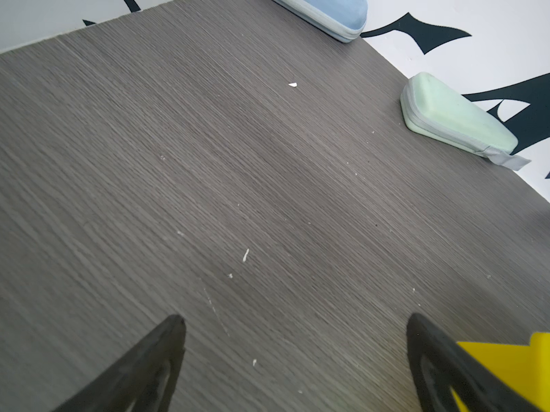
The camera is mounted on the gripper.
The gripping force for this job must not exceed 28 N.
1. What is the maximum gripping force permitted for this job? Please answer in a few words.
28 N
2. How far is the blue case at pixel 333,18 located from the grey table at pixel 168,178?
32.4 cm
3. Tell me the depth offset from pixel 65,343 to pixel 374,66.
23.1 cm
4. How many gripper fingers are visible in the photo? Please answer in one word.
Two
5. For this image, determine the depth of the blue case at pixel 333,18.
32.8 cm
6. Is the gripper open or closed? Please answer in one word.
Open
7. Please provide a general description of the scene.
A grey, wood-grained surface fills most of the view, with a few small pale specks scattered across it. A pale green case and a partly visible blue case lie near the upper right edge, beside a white area with dark shapes. Two dark gripper fingers appear at the bottom, and a bright yellow object is partly visible in the lower right corner.
